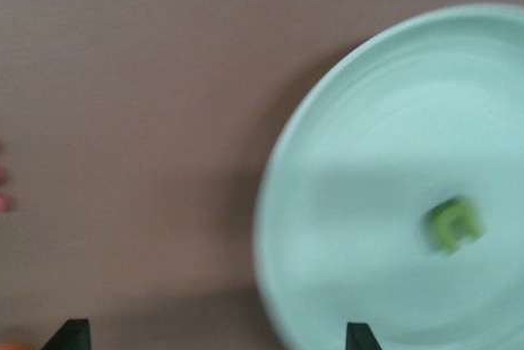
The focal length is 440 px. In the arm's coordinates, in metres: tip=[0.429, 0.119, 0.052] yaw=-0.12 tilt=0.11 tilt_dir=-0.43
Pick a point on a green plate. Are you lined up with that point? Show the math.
Green plate: at (338, 272)
Spot straight below the gripper: (216, 274)
Error right in the picture ≈ 0.063 m
Error up in the picture ≈ -0.002 m
Picture right, in the arm's axes = (cos(yaw), sin(yaw)) = (cos(-0.12), sin(-0.12)) = (0.993, -0.120)
Picture up, in the arm's axes = (-sin(yaw), cos(yaw)) = (0.120, 0.993)
Move = error right × picture right + error up × picture up = 0.063 × (0.993, -0.120) + (-0.002) × (0.120, 0.993) = (0.062, -0.010) m
Target = tip + move = (0.429, 0.119) + (0.062, -0.010) = (0.491, 0.109) m
Distance to move = √(0.062² + (-0.010)²) = 0.063 m
Lined up (within 0.02 m)? 0.063 ≥ 0.02, so no
